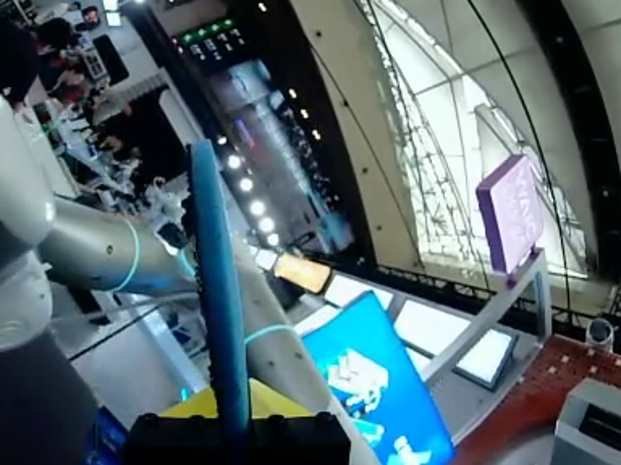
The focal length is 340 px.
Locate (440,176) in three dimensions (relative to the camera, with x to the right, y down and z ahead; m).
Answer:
(2.265, -0.956, 5.550)

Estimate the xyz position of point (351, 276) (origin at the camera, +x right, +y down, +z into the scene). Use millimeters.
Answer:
(665, 695, 5390)

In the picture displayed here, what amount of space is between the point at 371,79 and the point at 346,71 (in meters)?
0.484

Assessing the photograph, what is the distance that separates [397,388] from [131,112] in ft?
18.123

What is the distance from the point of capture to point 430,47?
4.692 m

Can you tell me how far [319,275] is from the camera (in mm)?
5543

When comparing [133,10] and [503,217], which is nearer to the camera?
[503,217]

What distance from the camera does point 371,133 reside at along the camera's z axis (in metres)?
5.833

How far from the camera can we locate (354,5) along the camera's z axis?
5195 millimetres

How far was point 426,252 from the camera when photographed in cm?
607.1

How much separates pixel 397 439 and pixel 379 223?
5120 mm

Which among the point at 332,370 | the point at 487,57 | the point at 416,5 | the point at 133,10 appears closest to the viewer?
the point at 332,370

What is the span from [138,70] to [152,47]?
559 millimetres

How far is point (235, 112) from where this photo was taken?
5950 millimetres

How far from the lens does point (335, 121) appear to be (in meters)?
5.838

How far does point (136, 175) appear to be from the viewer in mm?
4683

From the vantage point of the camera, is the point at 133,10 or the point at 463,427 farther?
the point at 133,10

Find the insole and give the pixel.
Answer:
(219, 291)
